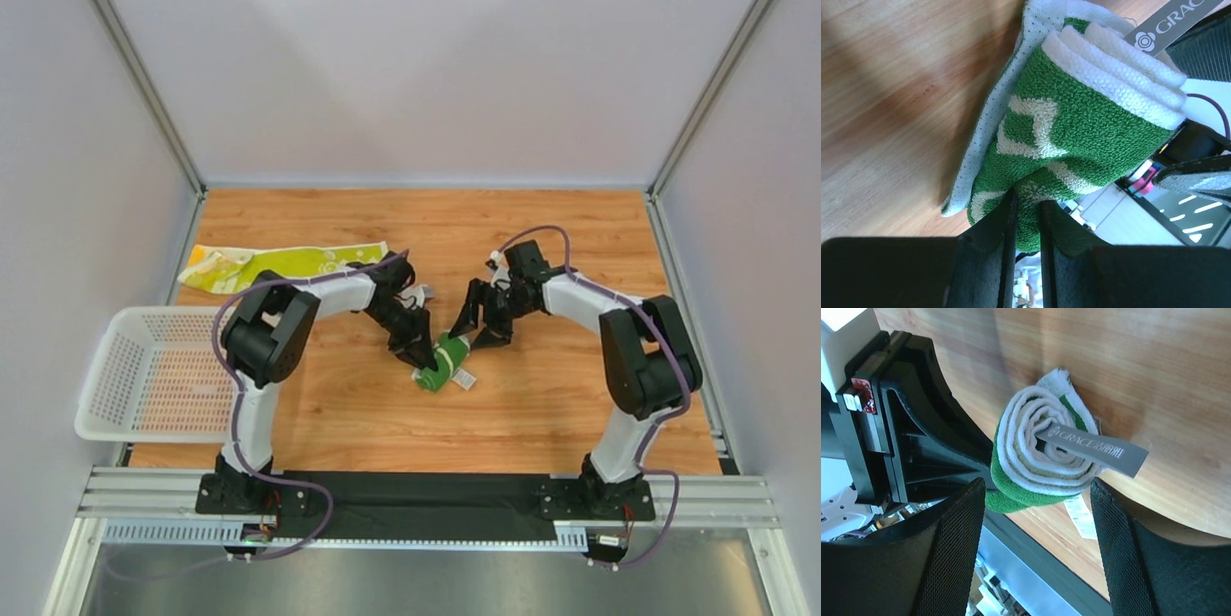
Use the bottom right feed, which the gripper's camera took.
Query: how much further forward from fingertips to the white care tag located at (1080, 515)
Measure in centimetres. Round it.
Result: Approx. 3 centimetres.
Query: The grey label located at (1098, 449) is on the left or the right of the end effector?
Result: Right.
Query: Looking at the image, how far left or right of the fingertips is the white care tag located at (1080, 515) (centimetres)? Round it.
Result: Right 4 centimetres.
